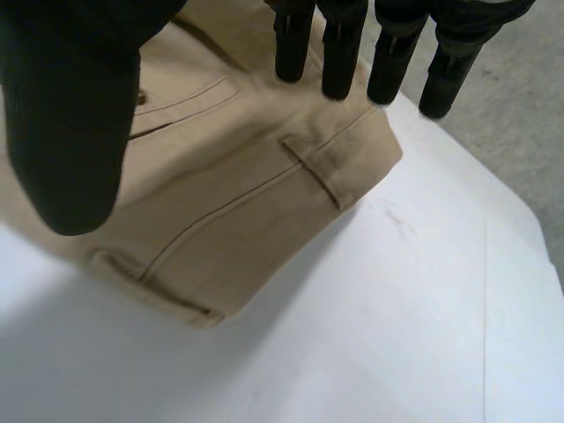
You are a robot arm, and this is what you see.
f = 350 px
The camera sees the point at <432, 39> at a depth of 56.5 centimeters.
